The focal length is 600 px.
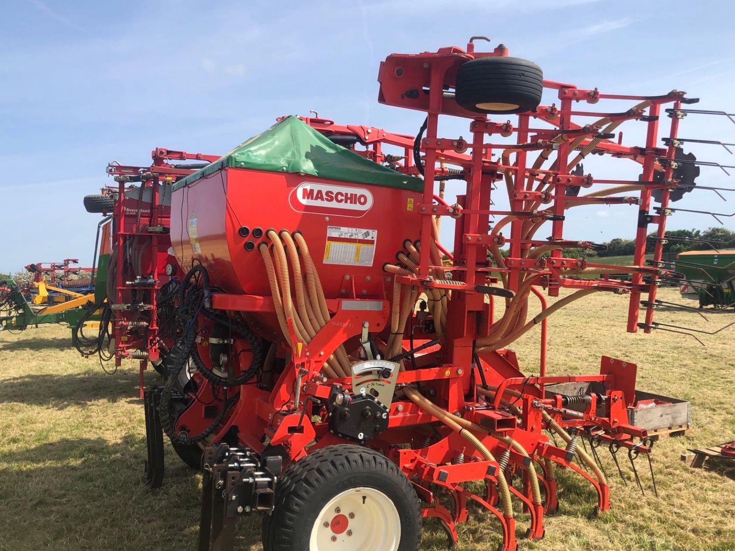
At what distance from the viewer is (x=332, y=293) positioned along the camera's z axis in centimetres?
403

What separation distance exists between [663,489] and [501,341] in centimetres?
206

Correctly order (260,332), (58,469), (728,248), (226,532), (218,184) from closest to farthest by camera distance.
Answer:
(226,532) → (218,184) → (260,332) → (58,469) → (728,248)

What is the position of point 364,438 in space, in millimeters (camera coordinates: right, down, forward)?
(-17, 1000, 3650)

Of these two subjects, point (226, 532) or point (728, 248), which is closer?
point (226, 532)

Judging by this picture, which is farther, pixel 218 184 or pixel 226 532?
pixel 218 184

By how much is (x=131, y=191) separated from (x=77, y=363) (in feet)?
14.0

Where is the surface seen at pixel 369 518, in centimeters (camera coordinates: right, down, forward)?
(1, 142, 346)

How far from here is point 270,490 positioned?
3141 mm

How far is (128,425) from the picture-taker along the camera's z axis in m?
6.96

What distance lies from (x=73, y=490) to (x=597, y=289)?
14.6 feet

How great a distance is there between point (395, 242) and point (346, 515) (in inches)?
69.0

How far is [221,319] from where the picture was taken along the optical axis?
408 centimetres

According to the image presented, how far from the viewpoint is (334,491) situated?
10.5ft

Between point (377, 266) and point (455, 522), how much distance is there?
188 cm

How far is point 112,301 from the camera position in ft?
27.8

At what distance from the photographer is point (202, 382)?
4.99 metres

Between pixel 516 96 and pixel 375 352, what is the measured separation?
1.87 m

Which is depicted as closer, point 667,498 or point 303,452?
point 303,452

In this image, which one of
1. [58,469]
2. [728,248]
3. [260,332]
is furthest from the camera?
[728,248]

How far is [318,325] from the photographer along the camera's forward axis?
381 cm

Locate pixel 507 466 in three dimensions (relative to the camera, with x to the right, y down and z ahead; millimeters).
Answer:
(1028, 1399, 4318)

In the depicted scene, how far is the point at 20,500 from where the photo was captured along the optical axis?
191 inches
